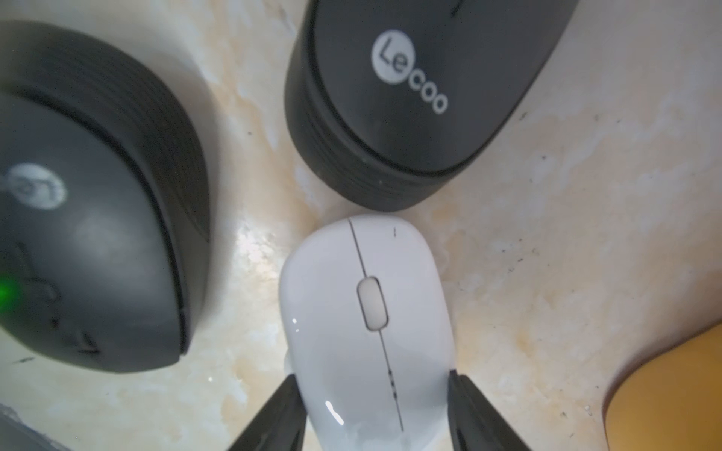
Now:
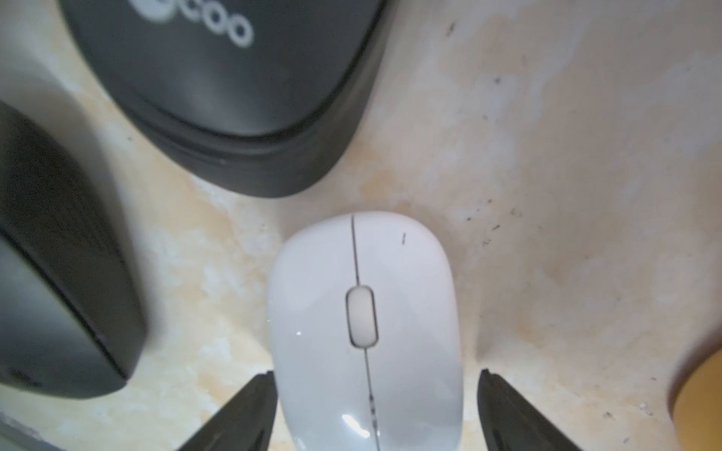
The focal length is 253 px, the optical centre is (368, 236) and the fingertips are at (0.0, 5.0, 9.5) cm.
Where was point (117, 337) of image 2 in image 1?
[192, 312]
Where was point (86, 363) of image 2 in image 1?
[162, 334]
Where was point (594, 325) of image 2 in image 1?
[568, 342]
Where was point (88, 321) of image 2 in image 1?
[183, 293]
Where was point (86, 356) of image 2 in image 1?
[166, 327]
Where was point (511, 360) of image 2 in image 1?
[507, 365]
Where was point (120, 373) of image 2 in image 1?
[181, 348]
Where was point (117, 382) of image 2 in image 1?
[172, 357]
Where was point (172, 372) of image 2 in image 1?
[209, 354]
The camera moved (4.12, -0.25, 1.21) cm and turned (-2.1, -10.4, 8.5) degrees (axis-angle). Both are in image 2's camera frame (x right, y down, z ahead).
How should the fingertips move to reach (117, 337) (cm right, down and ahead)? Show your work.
Same point in image 1: (192, 312)
Lens distortion: small
With the camera's turn undone = (192, 312) rotated by (2.1, 10.4, -8.5) degrees = (265, 315)
Parallax in x = 265 - 117 = 148 px
Pixels from centre = 265 - 368 = -103 px
Depth = (focal length * move right - pixels from centre * move ahead) / parallax = (253 * 4.12 - (-103) * 1.21) / 148 = (1042.36 - (-124.63)) / 148 = 1166.99 / 148 = 7.9 cm
Right of the camera: about -7.9 cm
Down from the camera: about 2.9 cm
Offset = (right, down, depth) - fingertips = (-7.9, 2.9, 7.9) - (0.0, 5.0, 9.5) = (-7.9, -2.1, -1.6) cm
Between the fingers? no
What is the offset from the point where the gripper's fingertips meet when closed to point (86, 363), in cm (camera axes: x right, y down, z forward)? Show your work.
Same point in image 1: (162, 334)
Lens distortion: small
With the camera's turn undone = (162, 334) rotated by (2.1, 10.4, -8.5) degrees = (245, 336)
Parallax in x = 245 - 86 = 159 px
Pixels from centre = 245 - 368 = -123 px
Depth = (focal length * move right - pixels from centre * move ahead) / parallax = (253 * 4.12 - (-123) * 1.21) / 159 = (1042.36 - (-148.83)) / 159 = 1191.19 / 159 = 7.5 cm
Right of the camera: about -8.4 cm
Down from the camera: about 3.5 cm
Offset = (right, down, depth) - fingertips = (-8.4, 3.5, 7.5) - (0.0, 5.0, 9.5) = (-8.4, -1.5, -2.0) cm
Between the fingers? no
